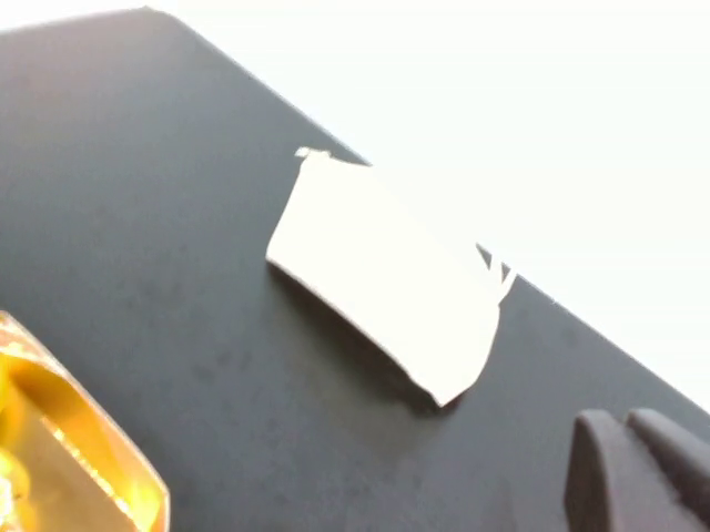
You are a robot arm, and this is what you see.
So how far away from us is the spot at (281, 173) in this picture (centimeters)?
67.1
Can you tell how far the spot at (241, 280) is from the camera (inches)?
21.6
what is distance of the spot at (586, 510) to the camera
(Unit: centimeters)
10.6
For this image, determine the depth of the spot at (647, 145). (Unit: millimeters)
606
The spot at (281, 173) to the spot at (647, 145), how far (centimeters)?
34.1
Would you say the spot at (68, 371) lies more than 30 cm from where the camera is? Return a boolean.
True
